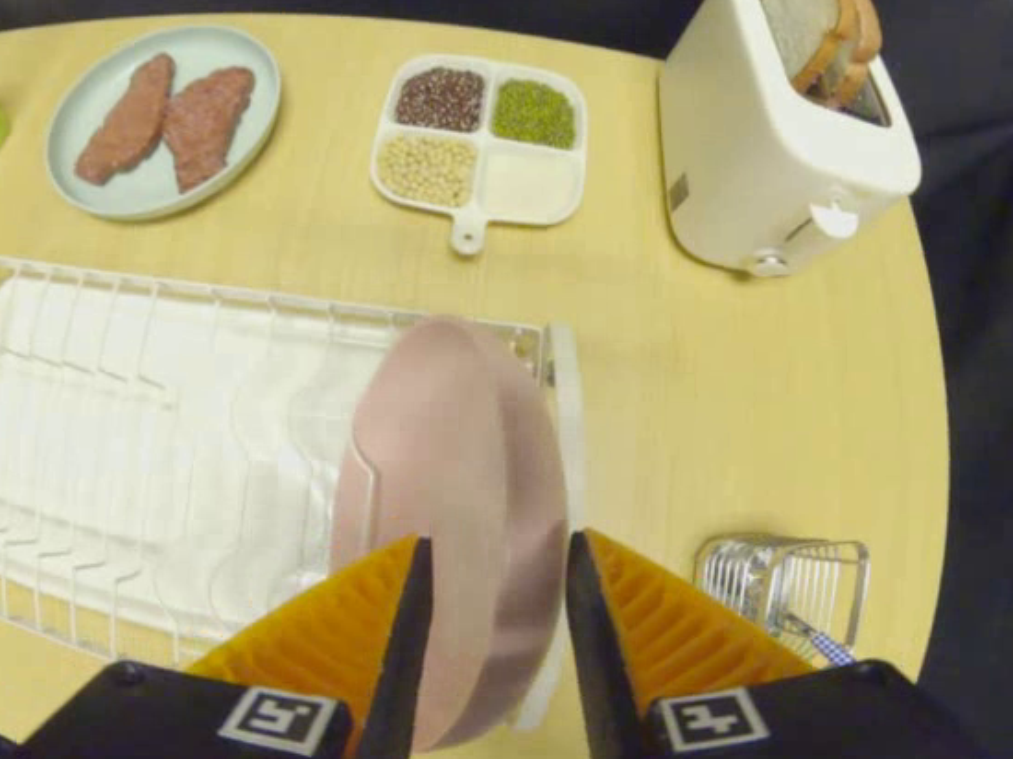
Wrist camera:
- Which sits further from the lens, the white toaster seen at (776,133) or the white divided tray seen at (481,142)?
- the white divided tray
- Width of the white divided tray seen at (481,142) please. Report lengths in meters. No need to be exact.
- 0.17 m
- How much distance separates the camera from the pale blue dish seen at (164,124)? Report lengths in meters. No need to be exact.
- 0.41 m
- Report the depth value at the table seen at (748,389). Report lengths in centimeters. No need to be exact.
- 42 cm
